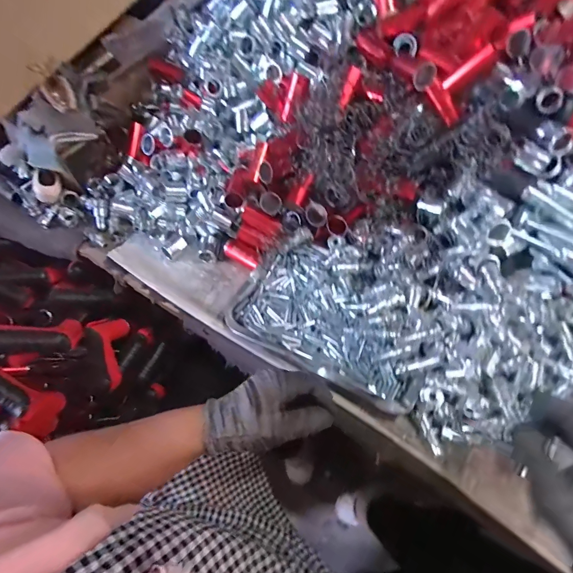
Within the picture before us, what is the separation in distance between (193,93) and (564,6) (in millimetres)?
524

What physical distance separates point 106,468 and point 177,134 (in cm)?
48.8

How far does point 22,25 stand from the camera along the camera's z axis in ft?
2.680

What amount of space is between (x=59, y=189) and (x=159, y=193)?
0.578 feet

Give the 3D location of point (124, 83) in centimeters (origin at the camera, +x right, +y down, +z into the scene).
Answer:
(-29.5, -36.8, 66.8)

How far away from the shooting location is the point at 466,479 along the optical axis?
399mm

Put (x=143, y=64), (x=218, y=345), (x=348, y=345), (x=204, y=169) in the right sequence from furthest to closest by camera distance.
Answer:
(x=143, y=64)
(x=204, y=169)
(x=218, y=345)
(x=348, y=345)

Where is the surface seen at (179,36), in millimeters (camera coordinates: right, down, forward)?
(-196, -450, 675)

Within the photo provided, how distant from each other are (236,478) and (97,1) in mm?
1253

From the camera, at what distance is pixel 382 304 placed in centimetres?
45.8

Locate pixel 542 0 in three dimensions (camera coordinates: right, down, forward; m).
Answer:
(0.313, -0.350, 0.487)

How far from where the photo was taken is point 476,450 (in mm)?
418

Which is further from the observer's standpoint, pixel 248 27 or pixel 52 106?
pixel 248 27

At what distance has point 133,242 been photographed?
0.586 metres

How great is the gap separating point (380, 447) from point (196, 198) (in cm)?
44.3

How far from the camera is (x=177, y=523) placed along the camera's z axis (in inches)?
11.02

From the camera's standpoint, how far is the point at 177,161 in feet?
1.933

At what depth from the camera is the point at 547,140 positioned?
0.465 m

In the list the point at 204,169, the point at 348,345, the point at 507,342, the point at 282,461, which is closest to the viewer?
the point at 507,342

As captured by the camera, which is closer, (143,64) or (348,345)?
(348,345)

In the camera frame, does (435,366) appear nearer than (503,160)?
Yes

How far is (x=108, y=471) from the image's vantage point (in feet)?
1.118

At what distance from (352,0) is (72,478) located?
742mm
